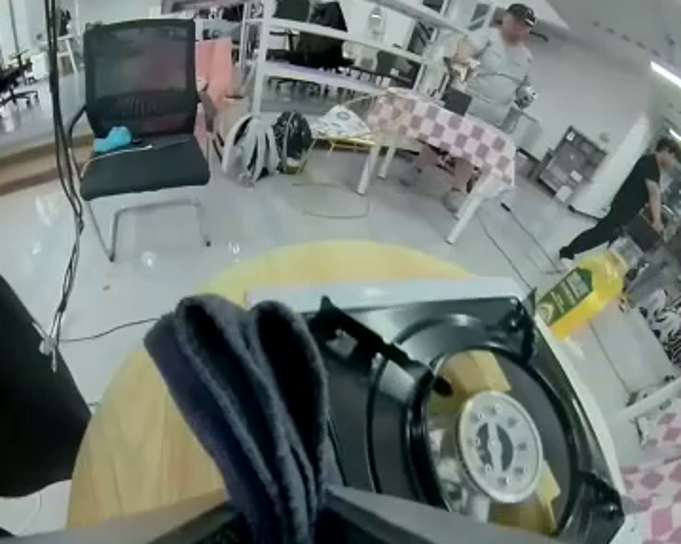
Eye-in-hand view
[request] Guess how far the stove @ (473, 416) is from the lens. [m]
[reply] 0.153m
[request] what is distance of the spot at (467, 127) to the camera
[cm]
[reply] 163.2cm
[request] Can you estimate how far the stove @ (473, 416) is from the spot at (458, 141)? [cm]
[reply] 187.3cm
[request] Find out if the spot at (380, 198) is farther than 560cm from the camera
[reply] Nope
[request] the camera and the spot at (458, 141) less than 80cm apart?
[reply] Nope
